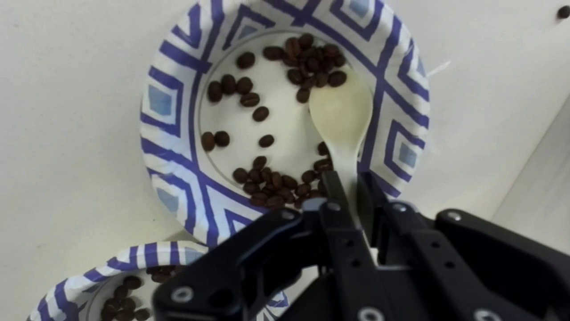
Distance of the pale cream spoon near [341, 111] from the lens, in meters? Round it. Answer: Approx. 0.19 m.
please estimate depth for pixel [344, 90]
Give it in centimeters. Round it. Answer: Approx. 20 cm.
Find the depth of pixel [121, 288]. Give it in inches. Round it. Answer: Approx. 8 in.
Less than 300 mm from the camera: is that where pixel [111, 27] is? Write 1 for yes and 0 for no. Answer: 1
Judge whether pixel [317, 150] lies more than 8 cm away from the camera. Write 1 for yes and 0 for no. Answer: 1
